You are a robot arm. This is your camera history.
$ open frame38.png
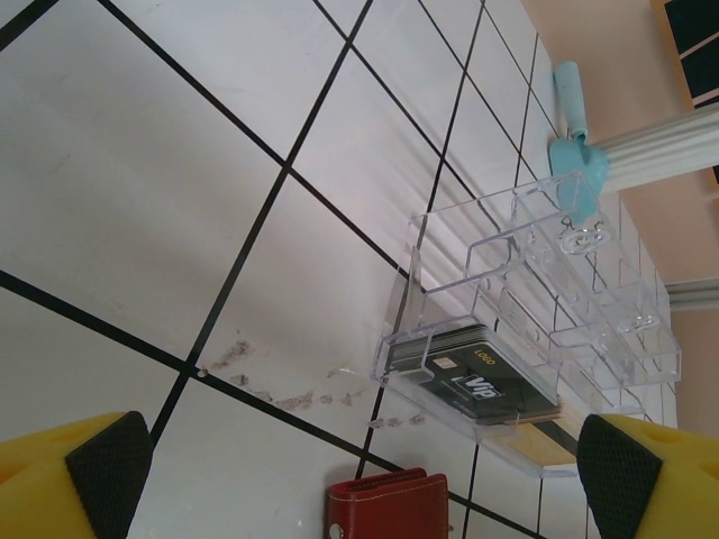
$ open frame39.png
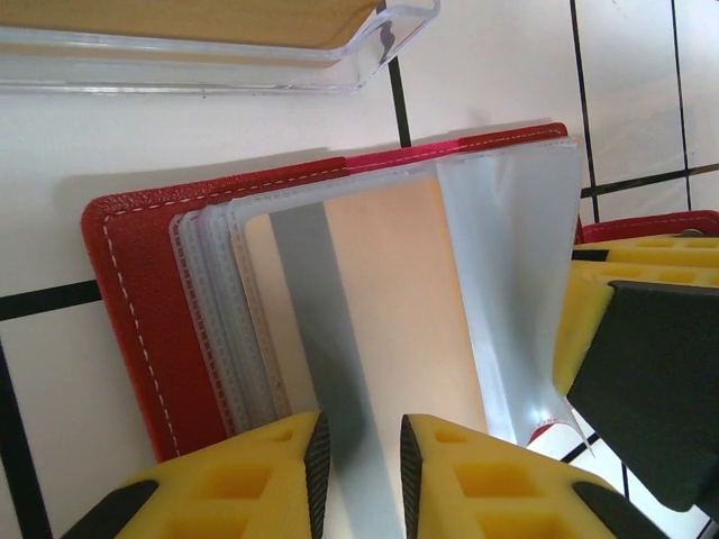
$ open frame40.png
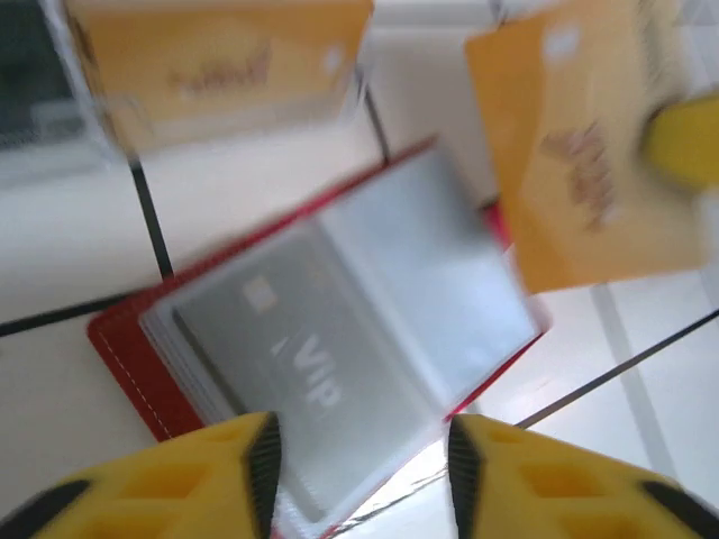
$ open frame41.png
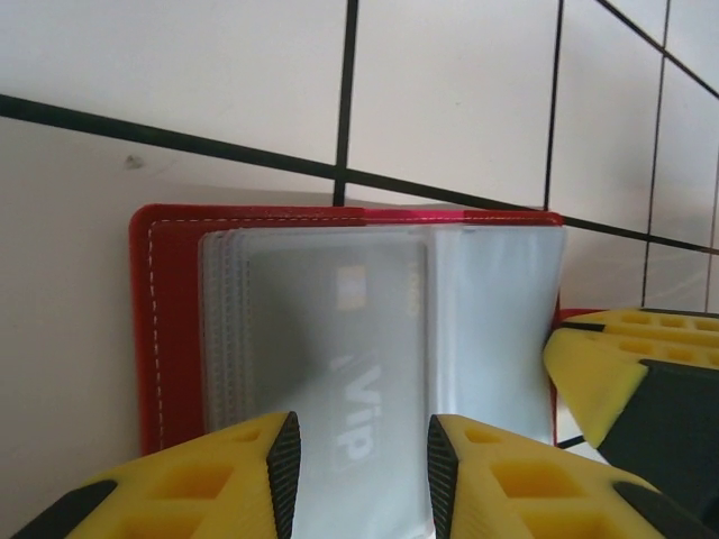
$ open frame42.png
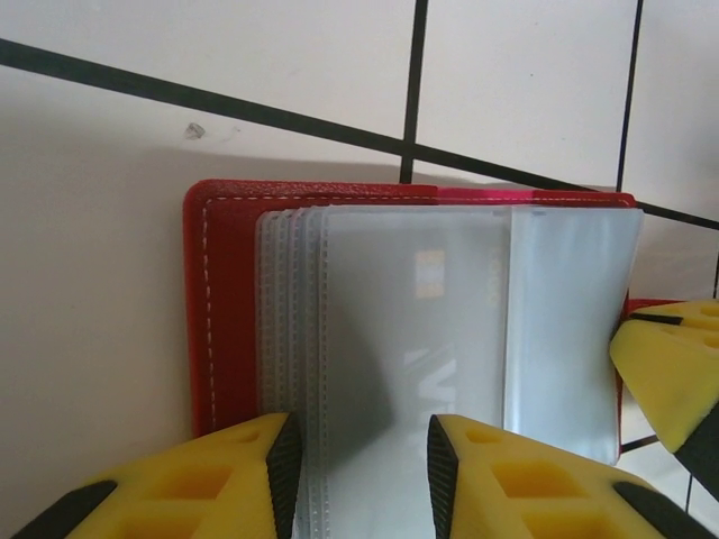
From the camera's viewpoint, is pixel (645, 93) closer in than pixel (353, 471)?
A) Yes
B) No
B
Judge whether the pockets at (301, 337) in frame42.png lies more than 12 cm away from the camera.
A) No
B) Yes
A
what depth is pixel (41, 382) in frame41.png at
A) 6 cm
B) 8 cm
B
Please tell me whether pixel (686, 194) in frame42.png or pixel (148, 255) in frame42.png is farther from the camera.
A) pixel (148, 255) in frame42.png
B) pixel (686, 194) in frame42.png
B
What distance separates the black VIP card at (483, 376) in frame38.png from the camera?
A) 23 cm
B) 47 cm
A
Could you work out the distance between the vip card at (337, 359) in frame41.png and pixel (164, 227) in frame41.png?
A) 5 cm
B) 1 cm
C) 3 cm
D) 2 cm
A
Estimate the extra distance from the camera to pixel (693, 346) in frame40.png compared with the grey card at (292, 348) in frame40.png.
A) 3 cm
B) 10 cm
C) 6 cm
B
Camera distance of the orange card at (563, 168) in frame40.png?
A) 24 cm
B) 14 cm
B
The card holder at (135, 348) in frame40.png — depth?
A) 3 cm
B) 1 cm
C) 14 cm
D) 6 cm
C
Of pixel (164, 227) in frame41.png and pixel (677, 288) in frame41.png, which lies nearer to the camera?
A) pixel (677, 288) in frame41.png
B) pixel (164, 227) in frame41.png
B
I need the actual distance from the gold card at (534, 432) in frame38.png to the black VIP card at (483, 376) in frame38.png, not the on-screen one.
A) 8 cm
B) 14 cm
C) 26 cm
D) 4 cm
A
